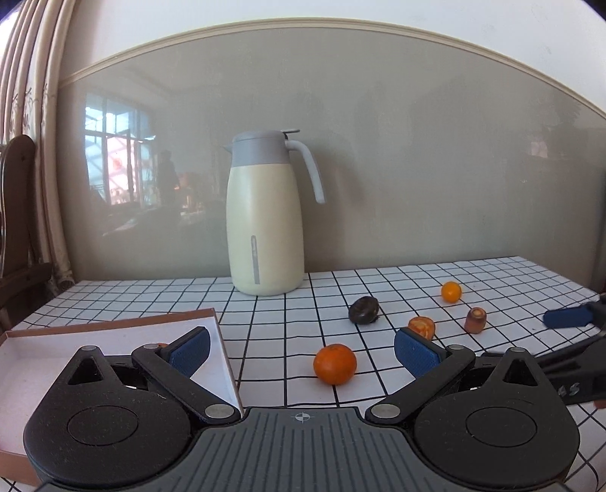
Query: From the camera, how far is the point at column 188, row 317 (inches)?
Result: 12.4
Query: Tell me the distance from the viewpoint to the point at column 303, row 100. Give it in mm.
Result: 513
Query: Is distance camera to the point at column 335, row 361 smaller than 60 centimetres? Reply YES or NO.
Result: YES
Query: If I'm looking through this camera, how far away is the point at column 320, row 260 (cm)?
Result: 60.3
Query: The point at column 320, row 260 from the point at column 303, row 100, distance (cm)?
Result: 34.1
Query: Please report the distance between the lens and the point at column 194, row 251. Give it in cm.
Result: 58.6
